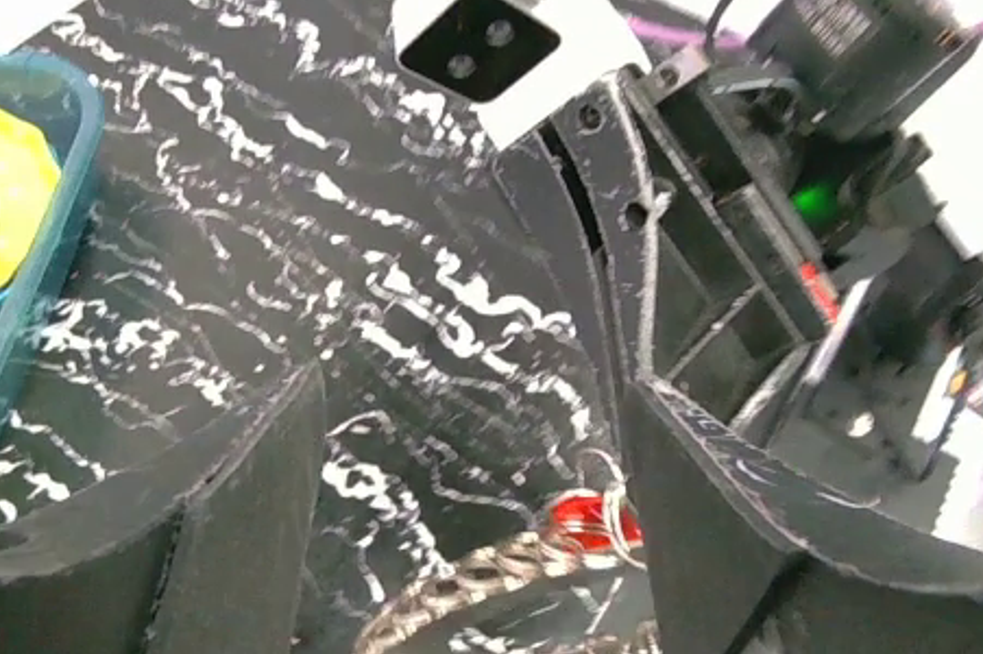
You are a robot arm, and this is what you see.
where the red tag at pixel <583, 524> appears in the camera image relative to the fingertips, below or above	below
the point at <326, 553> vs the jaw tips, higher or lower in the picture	lower
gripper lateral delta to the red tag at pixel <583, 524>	2.6 centimetres to the right
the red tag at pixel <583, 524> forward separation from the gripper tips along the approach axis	1.3 centimetres
